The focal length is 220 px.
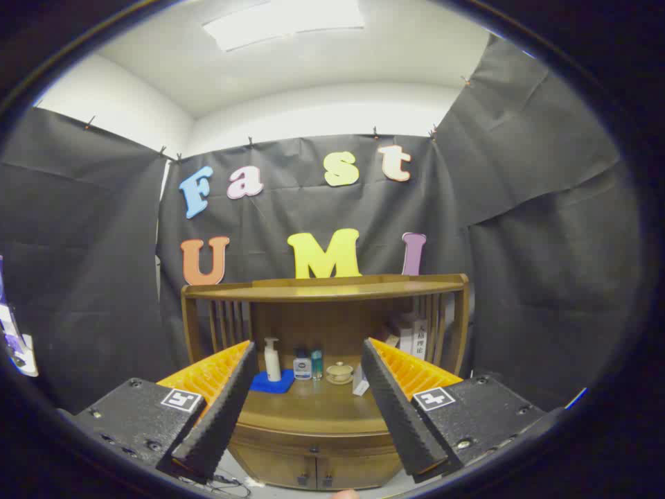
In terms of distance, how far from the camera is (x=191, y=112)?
5.277ft

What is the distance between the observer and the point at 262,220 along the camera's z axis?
108.0 centimetres

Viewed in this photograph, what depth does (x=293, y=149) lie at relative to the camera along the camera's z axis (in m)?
1.173

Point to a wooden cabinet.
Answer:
(317,422)

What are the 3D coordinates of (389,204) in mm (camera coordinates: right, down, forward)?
(291, -260, 1079)

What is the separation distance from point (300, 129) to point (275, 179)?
0.645 m

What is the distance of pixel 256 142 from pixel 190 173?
0.496 metres

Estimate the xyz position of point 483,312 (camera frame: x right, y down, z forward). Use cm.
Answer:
(69.7, 31.8, 80.2)

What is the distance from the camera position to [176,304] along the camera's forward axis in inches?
38.71

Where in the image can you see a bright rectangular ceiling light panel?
[284,21]

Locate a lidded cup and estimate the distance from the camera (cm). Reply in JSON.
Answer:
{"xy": [339, 373], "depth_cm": 57.5}

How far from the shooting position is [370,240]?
41.68 inches

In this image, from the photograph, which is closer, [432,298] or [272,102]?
[432,298]

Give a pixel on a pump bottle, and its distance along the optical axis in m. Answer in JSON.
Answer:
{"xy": [272, 359], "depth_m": 0.593}

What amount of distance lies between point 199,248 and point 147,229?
0.386m

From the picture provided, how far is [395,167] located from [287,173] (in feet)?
1.969

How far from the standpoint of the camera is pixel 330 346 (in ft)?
2.177

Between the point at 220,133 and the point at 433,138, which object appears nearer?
the point at 433,138

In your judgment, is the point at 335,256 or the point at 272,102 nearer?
the point at 335,256

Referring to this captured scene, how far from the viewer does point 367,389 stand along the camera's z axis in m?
0.538

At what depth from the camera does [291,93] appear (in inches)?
62.29
